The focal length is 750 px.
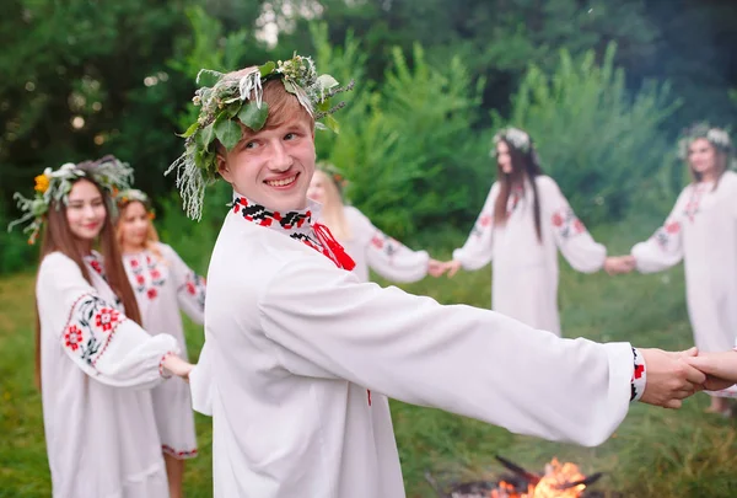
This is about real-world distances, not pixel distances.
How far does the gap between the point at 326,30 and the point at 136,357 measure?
30.5ft

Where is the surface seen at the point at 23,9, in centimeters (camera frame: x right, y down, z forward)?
(-590, -410, 1276)

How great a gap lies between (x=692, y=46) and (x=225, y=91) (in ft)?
36.5

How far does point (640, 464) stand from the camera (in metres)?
4.23

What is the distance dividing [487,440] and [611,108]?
797 centimetres

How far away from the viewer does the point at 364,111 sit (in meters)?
11.8

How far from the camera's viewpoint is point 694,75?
11.4m

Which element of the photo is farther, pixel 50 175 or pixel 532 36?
pixel 532 36

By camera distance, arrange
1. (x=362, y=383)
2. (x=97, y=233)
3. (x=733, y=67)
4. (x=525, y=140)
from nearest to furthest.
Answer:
(x=362, y=383) < (x=97, y=233) < (x=525, y=140) < (x=733, y=67)

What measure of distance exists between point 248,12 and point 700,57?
719cm

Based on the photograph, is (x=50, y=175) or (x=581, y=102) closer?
(x=50, y=175)

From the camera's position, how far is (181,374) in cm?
271

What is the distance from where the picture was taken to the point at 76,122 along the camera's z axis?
13.4 metres

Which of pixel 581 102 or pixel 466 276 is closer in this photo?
pixel 466 276

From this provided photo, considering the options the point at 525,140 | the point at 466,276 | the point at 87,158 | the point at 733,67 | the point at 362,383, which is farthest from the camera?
the point at 87,158

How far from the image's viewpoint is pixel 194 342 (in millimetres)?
7445

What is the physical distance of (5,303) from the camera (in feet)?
34.5

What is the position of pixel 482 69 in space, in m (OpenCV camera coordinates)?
(1.86, -2.93, 12.18)

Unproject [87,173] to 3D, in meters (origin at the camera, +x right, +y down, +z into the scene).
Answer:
(-1.39, -0.37, 3.69)

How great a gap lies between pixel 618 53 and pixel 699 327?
7283 mm

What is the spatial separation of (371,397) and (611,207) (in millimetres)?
10303

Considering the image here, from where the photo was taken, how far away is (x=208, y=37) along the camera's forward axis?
37.7 feet

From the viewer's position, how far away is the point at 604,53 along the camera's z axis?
452 inches
